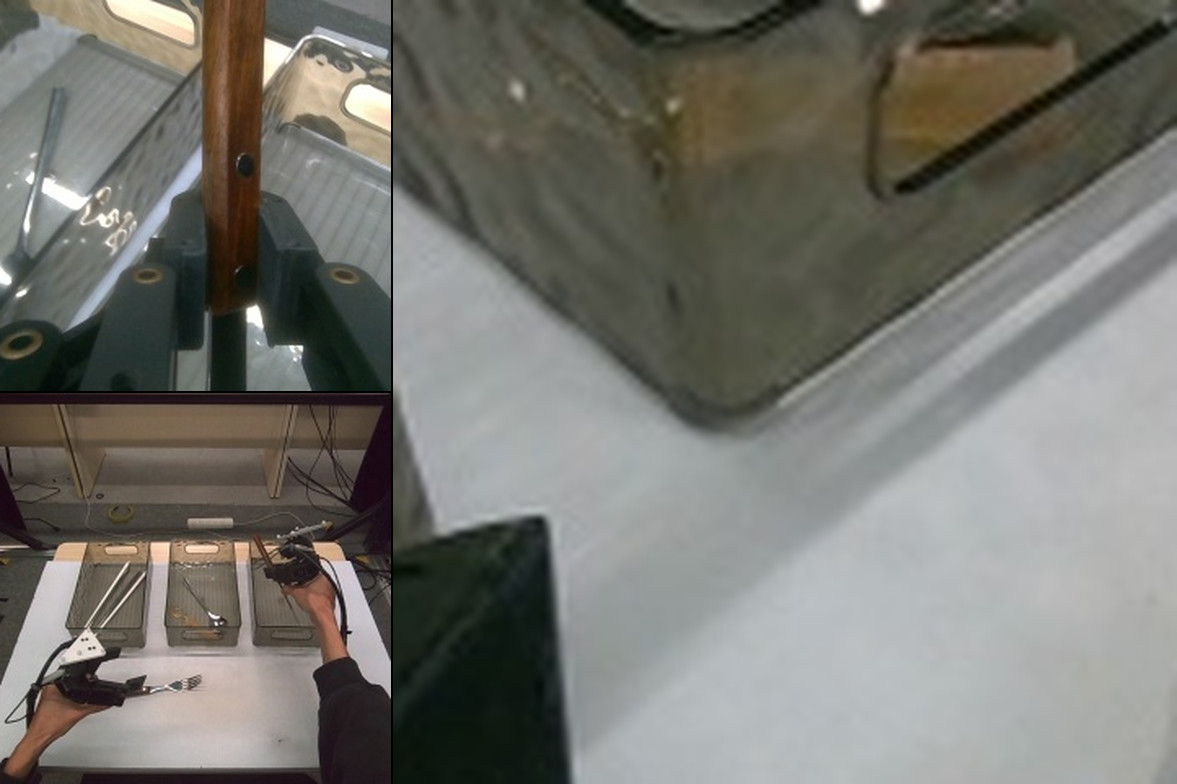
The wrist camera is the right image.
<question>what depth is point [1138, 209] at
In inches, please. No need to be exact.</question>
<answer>11 in.</answer>
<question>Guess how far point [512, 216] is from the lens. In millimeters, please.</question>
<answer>260 mm.</answer>
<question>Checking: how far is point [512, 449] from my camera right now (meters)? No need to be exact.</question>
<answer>0.25 m.</answer>
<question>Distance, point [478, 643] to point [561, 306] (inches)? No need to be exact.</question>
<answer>7 in.</answer>
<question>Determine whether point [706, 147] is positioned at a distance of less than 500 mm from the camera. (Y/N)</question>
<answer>Y.</answer>
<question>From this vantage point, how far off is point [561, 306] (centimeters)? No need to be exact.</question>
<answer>27 cm.</answer>
